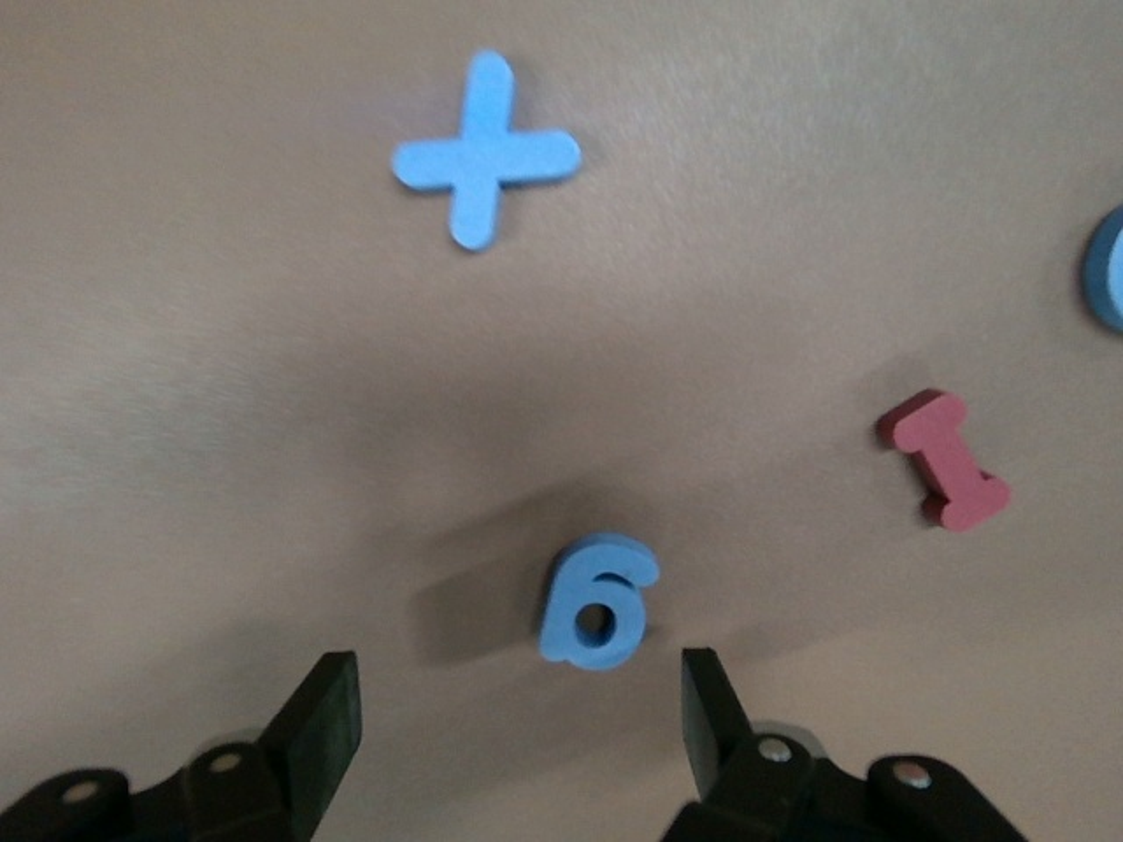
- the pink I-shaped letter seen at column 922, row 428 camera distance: 5.8 inches.
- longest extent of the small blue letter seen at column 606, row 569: 1.3 inches.
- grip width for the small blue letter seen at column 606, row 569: 0.9 inches.
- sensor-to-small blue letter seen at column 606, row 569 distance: 6.1 inches.
